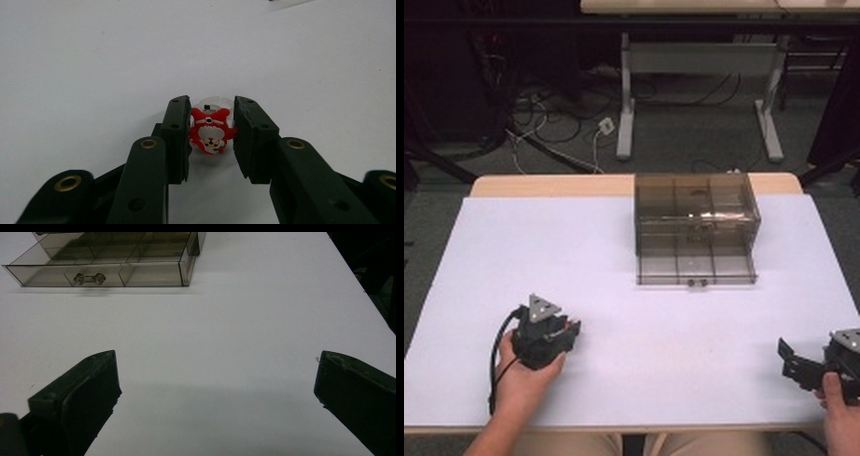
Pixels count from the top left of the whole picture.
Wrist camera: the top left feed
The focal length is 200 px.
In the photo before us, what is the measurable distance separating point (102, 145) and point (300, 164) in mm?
99

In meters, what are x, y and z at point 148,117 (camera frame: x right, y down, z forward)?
(-0.030, 0.004, 0.123)

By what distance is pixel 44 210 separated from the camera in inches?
1.96

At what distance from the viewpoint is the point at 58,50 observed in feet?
0.467

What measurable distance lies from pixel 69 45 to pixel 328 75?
191mm

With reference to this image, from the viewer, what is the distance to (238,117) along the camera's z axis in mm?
95

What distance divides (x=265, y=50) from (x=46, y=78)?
0.512ft

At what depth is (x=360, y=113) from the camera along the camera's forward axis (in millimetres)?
137

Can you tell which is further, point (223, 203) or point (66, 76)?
point (66, 76)

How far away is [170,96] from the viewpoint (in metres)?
0.131

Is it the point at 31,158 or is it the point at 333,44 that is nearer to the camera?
the point at 31,158

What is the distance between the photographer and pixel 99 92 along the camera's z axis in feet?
0.422

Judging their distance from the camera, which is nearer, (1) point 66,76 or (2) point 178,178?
(2) point 178,178

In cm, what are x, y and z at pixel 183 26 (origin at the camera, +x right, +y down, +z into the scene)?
(-1.2, -6.9, 16.3)

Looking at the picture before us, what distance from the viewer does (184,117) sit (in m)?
0.088

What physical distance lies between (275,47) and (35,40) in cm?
17.9

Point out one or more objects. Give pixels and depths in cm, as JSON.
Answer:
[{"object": "white table", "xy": [93, 59], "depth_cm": 14.0}]

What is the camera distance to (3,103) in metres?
0.120
